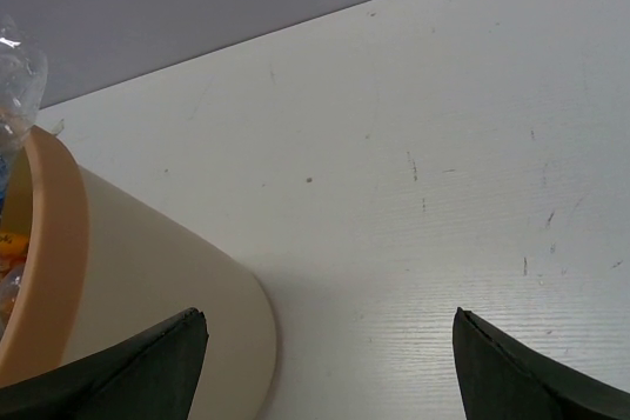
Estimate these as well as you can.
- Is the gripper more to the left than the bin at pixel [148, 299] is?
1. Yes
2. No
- 2
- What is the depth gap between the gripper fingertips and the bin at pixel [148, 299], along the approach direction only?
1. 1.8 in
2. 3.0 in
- 2
